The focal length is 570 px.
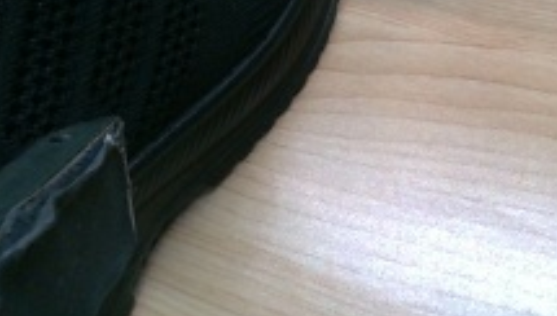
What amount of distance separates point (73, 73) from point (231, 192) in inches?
2.51

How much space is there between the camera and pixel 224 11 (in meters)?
0.150

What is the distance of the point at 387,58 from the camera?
0.597 feet

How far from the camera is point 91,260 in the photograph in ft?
0.263

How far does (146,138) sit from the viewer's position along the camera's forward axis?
0.459 feet

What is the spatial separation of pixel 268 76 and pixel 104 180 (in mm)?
90

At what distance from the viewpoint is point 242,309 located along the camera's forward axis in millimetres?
157

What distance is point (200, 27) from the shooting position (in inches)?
5.71

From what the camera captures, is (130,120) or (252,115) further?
(252,115)

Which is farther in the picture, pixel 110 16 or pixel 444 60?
pixel 444 60

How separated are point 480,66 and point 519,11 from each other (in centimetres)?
2.6

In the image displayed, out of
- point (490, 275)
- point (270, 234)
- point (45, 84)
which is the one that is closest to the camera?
point (45, 84)

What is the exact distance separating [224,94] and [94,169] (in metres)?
0.076

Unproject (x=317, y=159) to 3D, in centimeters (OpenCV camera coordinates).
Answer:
(1.2, 0.0, 17.2)

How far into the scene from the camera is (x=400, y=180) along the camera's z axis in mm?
162

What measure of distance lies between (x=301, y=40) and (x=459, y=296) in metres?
0.088

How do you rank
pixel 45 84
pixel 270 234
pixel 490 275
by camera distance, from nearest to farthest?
pixel 45 84 < pixel 490 275 < pixel 270 234

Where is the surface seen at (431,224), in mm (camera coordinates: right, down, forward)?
(42, 18, 154)

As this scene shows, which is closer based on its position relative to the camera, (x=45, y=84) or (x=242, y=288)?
(x=45, y=84)

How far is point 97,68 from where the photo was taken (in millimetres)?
129

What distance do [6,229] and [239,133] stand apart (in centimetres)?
10.6

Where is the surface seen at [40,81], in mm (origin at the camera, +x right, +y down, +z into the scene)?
(-50, -16, 123)

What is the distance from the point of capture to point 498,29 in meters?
0.177
